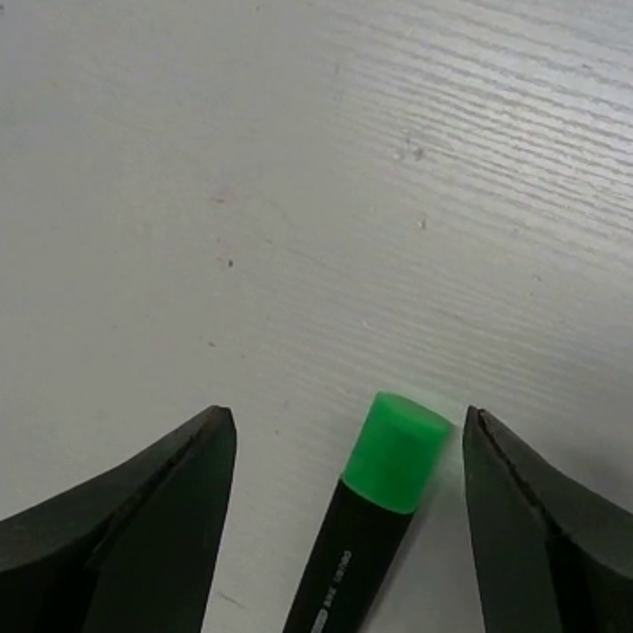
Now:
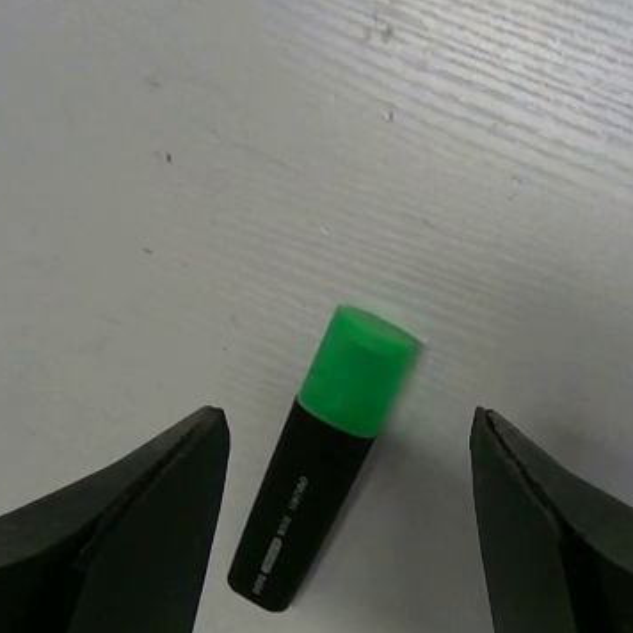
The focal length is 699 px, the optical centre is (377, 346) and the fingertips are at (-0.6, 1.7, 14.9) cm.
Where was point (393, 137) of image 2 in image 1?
[426, 242]
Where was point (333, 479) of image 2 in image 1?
[375, 551]
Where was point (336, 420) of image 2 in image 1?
[378, 498]
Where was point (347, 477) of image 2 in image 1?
[389, 550]
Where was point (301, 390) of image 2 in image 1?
[345, 469]
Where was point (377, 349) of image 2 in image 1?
[414, 432]
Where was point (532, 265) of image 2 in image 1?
[554, 354]
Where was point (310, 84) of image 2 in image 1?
[353, 198]
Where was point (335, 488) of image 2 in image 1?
[377, 560]
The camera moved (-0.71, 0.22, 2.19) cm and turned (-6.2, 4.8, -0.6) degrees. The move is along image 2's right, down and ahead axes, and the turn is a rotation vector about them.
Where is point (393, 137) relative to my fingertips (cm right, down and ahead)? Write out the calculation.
Match in image 1: (426, 242)
Lens distortion: small
With the camera's turn undone = (426, 242) rotated by (6.2, -4.8, 0.6) degrees = (369, 164)
Parallax in y = 164 − 137 = 27 px
Pixels from centre = 164 − 346 = -182 px
Depth = (focal length × move down − pixels from centre × move ahead) / parallax = (699 × 0.22 − (-182) × 2.19) / 27 = (153.78 − (-398.58)) / 27 = 552.36 / 27 = 20.5 cm
Right of the camera = (x − centre x) × depth / focal length = (393 − 377) × 20.5 / 699 = 0.5 cm
Down from the camera = (y − centre y) × depth / focal length = (137 − 346) × 20.5 / 699 = -6.1 cm
From the fingertips = (right, down, depth) − fingertips = (0.5, -6.1, 20.5) − (-0.6, 1.7, 14.9) = (1.1, -7.8, 5.6) cm
Would closing now pinch that exact spot? no
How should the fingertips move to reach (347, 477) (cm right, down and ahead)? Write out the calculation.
Match in image 1: (389, 550)
Lens distortion: small
With the camera's turn undone = (389, 550) rotated by (6.2, -4.8, 0.6) degrees = (329, 470)
Parallax in x = 329 − 347 = -18 px
Pixels from centre = 329 − 377 = -48 px
Depth = (focal length × move right − pixels from centre × move ahead) / parallax = (699 × (-0.71) − (-48) × 2.19) / (-18) = (-496.29 − (-105.12)) / (-18) = -391.17 / (-18) = 21.7 cm
Right of the camera = (x − centre x) × depth / focal length = (347 − 377) × 21.7 / 699 = -0.9 cm
Down from the camera = (y − centre y) × depth / focal length = (477 − 346) × 21.7 / 699 = 4.1 cm
From the fingertips = (right, down, depth) − fingertips = (-0.9, 4.1, 21.7) − (-0.6, 1.7, 14.9) = (-0.3, 2.4, 6.8) cm
Would closing now pinch that exact spot? no
